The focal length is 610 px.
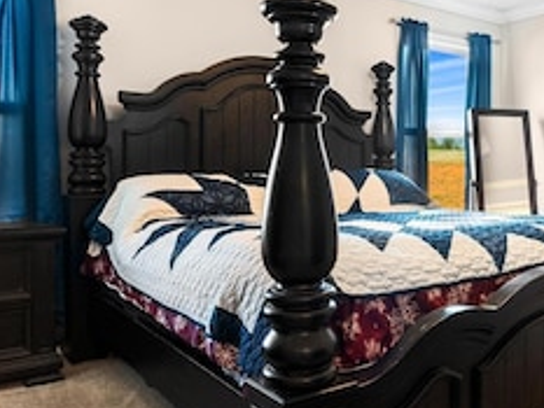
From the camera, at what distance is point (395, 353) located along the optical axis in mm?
1589

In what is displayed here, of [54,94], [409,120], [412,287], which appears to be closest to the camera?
[412,287]

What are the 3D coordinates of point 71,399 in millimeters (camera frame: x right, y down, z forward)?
(-788, 824, 2897)

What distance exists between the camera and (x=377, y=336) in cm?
166

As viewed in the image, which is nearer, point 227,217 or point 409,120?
point 227,217

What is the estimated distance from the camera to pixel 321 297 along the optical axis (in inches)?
57.1

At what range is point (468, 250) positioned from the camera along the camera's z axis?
1.89 meters

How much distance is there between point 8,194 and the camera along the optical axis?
11.3ft

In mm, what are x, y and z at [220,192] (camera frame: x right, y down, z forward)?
(-212, -60, 3208)

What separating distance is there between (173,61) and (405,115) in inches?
66.2

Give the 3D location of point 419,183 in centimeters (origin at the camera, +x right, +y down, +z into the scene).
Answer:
(115, -16, 456)

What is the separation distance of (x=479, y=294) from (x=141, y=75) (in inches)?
101

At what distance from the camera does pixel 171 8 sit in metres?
3.85

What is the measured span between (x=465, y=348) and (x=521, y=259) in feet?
1.45

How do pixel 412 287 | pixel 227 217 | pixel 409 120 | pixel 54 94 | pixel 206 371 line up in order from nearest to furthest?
pixel 412 287 < pixel 206 371 < pixel 227 217 < pixel 54 94 < pixel 409 120

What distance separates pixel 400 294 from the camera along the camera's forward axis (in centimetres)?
170

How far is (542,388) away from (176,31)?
293cm

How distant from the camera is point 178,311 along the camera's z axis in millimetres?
2186

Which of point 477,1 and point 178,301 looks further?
point 477,1

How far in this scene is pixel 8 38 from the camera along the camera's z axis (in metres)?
3.39

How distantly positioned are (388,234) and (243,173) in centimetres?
185

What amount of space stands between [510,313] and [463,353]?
0.20m

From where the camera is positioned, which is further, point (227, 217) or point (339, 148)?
point (339, 148)
